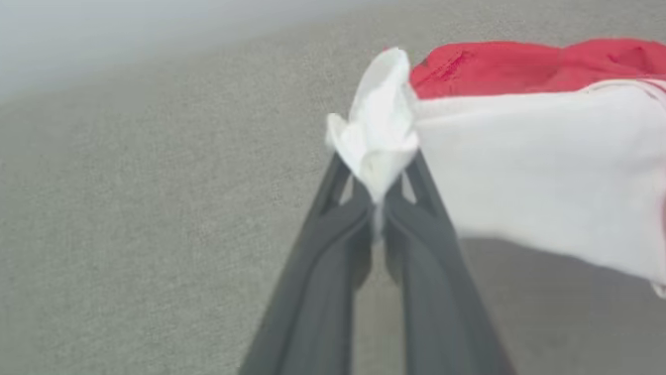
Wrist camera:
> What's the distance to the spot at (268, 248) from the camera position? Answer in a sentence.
Looking through the camera, the spot at (268, 248) is about 33.5 cm away.
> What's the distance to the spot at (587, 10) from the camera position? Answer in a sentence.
Looking through the camera, the spot at (587, 10) is about 43.5 cm away.
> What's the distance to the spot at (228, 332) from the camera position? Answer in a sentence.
Looking through the camera, the spot at (228, 332) is about 31.0 cm away.
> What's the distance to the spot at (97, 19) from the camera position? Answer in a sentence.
Looking through the camera, the spot at (97, 19) is about 60.6 cm away.
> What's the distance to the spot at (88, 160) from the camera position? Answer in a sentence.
Looking through the camera, the spot at (88, 160) is about 40.7 cm away.
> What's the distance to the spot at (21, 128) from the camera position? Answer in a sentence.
Looking through the camera, the spot at (21, 128) is about 45.1 cm away.
